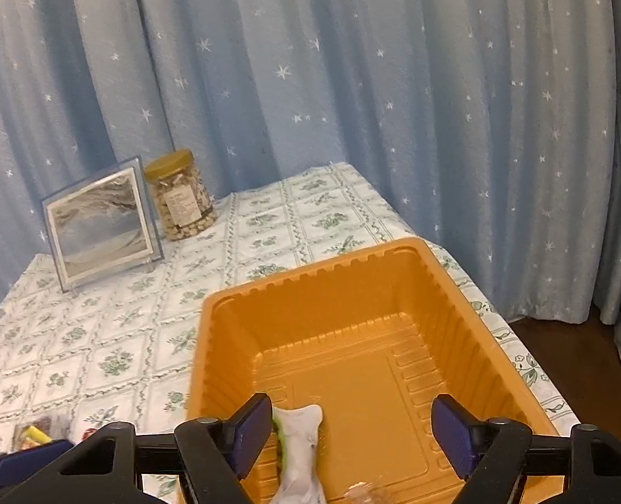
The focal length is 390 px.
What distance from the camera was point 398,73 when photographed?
32.46 inches

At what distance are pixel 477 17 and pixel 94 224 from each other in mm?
839

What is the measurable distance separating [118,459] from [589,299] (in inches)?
57.01

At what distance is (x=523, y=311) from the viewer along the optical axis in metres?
1.24

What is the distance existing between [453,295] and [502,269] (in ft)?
3.09

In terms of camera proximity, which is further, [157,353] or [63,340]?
[63,340]

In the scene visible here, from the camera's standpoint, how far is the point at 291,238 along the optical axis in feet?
1.85

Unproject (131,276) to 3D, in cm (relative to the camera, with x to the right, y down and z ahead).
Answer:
(-29.0, 3.2, 60.5)

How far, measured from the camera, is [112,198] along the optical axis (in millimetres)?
595

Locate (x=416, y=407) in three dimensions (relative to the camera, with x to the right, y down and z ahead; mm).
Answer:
(80, 118, 281)

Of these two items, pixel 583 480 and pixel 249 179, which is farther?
pixel 249 179

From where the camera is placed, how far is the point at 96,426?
343 millimetres

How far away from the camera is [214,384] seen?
0.29m

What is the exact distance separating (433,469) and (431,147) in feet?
2.68

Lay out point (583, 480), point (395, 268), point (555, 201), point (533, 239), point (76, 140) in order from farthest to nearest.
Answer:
point (533, 239) → point (555, 201) → point (76, 140) → point (395, 268) → point (583, 480)

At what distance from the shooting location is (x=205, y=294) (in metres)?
0.49

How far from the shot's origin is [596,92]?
0.81 m

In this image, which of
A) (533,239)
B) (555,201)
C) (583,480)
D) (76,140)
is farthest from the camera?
(533,239)

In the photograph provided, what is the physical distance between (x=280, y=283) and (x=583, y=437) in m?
0.31

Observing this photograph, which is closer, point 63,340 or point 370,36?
point 63,340

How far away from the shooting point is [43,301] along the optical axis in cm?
63.5

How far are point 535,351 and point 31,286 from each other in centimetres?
143.7

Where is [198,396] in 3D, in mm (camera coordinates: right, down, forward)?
(-81, 99, 263)
